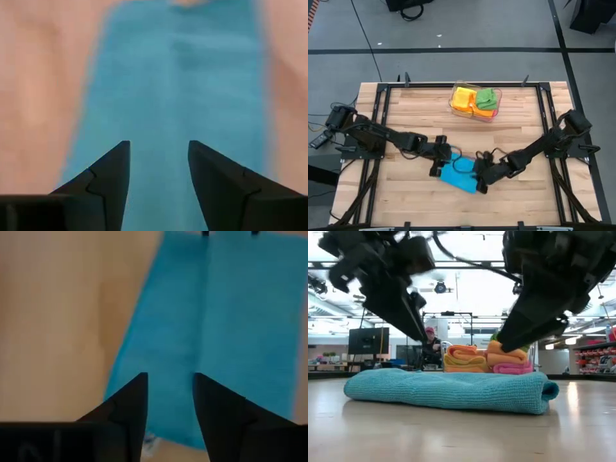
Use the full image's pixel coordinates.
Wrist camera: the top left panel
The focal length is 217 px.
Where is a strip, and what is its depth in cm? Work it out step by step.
Position in the image: (177, 77)
Edges: (82, 116), (266, 111)
Size in pixels = sqrt((266 - 82)^2 + (116 - 111)^2) = 184 px
True size ≈ 15.4 cm
Distance = focal length * true size / size in pixels = 217 * 15.4 / 184 = 18.2 cm
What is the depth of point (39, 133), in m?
0.20
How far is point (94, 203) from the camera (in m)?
0.05
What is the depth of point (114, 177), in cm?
6.8
